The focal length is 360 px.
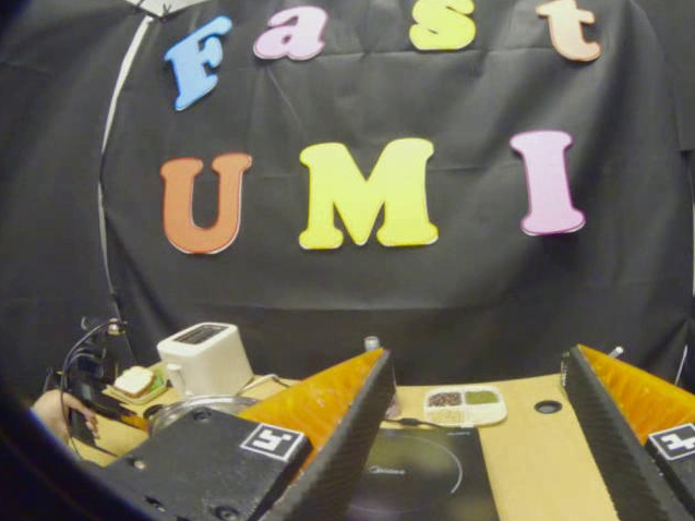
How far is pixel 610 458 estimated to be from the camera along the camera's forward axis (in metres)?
0.067

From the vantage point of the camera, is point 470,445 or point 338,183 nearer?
point 470,445

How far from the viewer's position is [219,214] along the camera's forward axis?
0.973 m

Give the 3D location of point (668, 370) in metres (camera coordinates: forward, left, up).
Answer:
(0.676, -0.902, -0.438)

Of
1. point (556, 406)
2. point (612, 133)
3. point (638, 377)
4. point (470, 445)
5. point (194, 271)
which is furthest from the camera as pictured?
point (194, 271)

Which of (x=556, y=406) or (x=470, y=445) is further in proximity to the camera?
(x=556, y=406)

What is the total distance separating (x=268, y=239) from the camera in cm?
95.4

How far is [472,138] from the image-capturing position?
81.4 cm

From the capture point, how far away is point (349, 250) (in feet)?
3.013

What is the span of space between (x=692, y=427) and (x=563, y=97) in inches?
39.52

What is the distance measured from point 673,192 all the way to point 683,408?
987mm

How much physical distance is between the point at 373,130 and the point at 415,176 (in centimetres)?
18.7

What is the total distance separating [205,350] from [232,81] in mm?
869

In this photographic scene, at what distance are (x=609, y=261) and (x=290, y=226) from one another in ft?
2.810

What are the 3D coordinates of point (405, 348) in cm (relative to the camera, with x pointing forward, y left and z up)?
(88.8, -13.8, -26.2)

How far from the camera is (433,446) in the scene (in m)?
0.462

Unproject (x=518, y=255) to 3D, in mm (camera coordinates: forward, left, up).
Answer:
(781, -415, 8)

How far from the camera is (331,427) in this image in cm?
10.0

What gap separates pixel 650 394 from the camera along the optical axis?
76 mm

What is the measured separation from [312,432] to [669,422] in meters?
0.107

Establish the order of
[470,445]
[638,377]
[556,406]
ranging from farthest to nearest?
[556,406] → [470,445] → [638,377]

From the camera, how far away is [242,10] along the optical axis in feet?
3.078

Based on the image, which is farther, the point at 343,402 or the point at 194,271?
the point at 194,271
